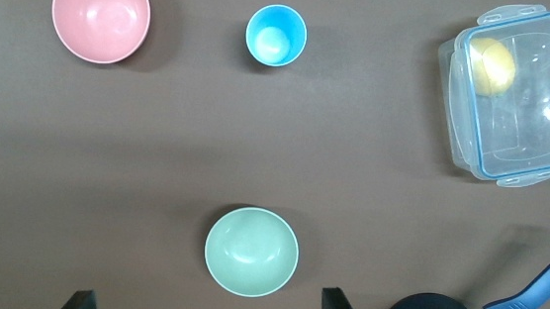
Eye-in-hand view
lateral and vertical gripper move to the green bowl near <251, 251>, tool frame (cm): right 4.0 and down 14.2
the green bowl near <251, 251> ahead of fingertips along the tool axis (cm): 42.2
